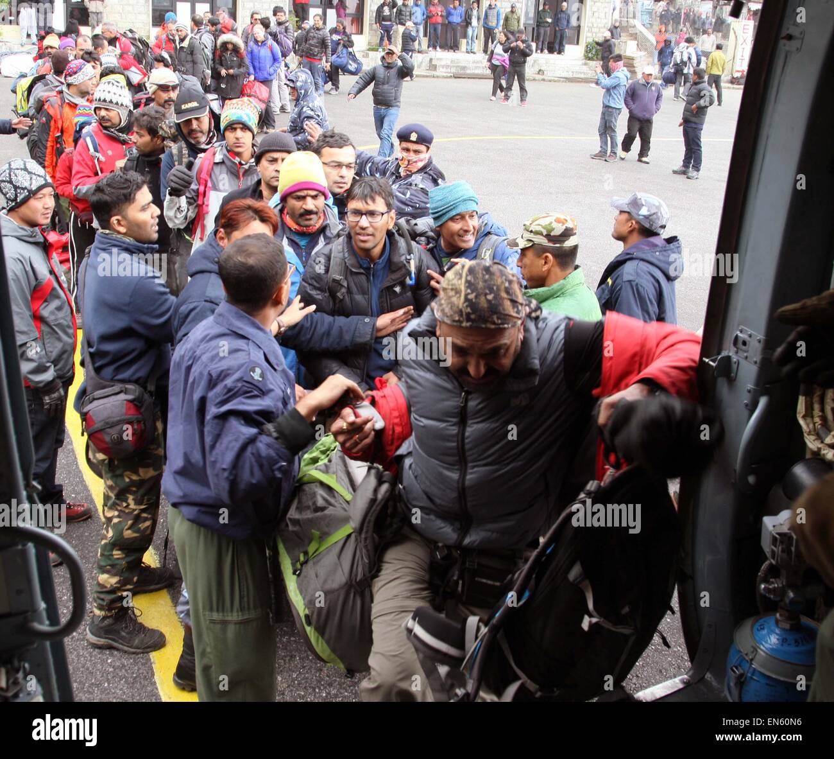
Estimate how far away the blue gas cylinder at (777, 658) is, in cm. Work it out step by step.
Edges: (727, 659), (815, 659)
Physical size: about 25.3 cm
Apparent size = 815 - 727 = 88 px
Focal length: about 850 px
Distance = focal length * physical size / apparent size = 850 * 25.3 / 88 = 244.4 cm
